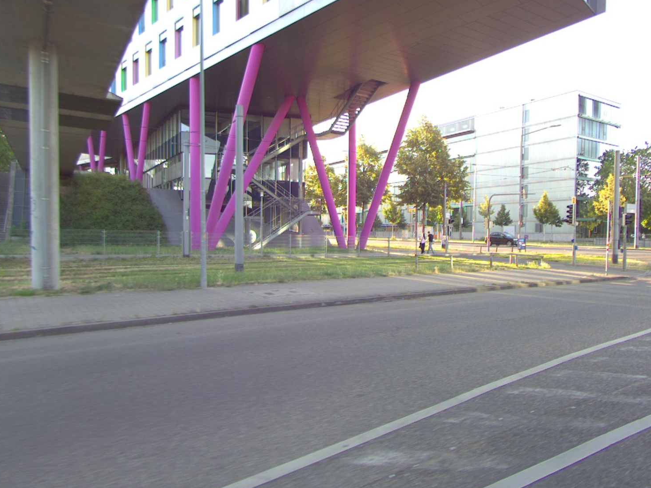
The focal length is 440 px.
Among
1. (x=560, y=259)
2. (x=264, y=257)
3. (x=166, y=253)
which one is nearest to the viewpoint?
(x=166, y=253)

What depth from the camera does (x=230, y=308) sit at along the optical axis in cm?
903

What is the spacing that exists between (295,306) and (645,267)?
72.6ft

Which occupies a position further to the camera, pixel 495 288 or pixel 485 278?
pixel 485 278

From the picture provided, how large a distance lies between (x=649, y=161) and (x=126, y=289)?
8579 cm

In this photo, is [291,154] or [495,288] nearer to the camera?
[495,288]

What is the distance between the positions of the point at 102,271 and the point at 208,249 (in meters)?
11.6

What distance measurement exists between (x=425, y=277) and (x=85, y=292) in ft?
34.7

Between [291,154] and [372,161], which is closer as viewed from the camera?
[291,154]

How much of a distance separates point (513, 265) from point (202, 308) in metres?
17.0

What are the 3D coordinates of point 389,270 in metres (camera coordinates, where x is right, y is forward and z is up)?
(2.42, 16.76, -0.98)

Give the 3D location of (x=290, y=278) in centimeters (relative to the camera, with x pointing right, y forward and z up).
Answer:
(-114, 1400, -106)

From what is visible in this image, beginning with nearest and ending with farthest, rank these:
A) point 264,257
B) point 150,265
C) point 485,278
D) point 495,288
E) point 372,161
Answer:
point 495,288, point 485,278, point 150,265, point 264,257, point 372,161

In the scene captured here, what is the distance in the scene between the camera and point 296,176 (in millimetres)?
37723

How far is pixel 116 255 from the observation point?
852 inches

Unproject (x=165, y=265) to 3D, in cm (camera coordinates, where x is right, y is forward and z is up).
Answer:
(-707, 1913, -93)

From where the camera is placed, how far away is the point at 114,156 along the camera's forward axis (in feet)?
214

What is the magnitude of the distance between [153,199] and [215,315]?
101ft

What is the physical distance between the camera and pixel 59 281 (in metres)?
13.0

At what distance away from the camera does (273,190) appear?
132 feet

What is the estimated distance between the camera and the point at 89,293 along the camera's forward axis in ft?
33.1

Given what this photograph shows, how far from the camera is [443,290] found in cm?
1300

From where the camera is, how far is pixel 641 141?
240 feet
